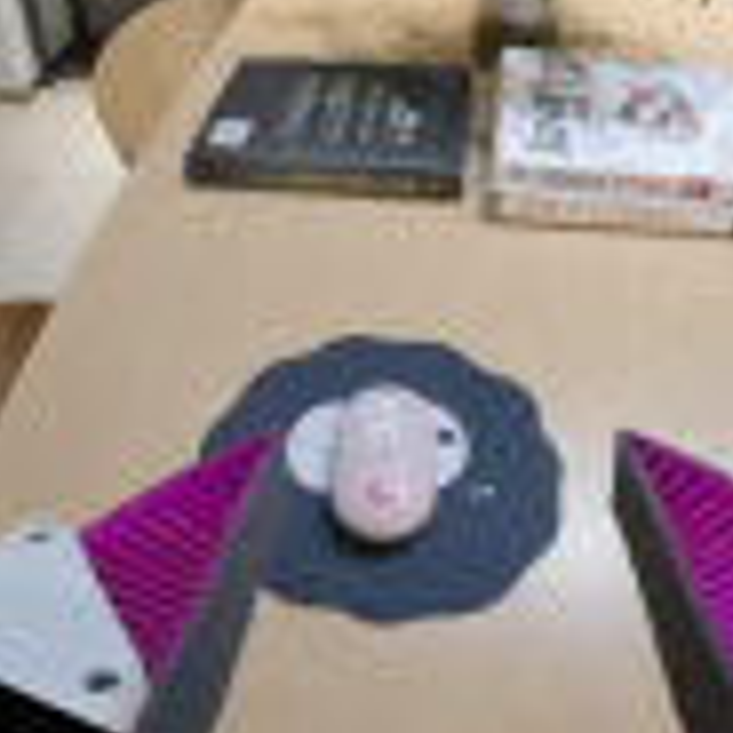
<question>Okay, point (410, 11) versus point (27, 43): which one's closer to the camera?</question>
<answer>Point (410, 11).</answer>
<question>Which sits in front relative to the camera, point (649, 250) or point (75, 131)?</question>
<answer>Point (649, 250).</answer>
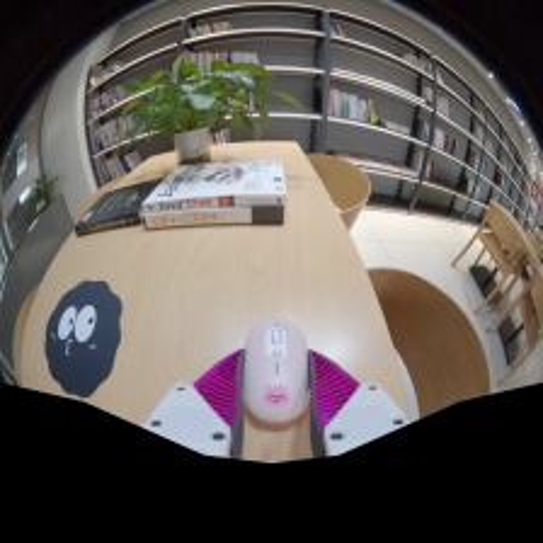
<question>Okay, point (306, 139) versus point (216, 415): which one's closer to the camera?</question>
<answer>Point (216, 415).</answer>
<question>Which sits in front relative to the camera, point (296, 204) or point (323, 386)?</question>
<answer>Point (323, 386).</answer>
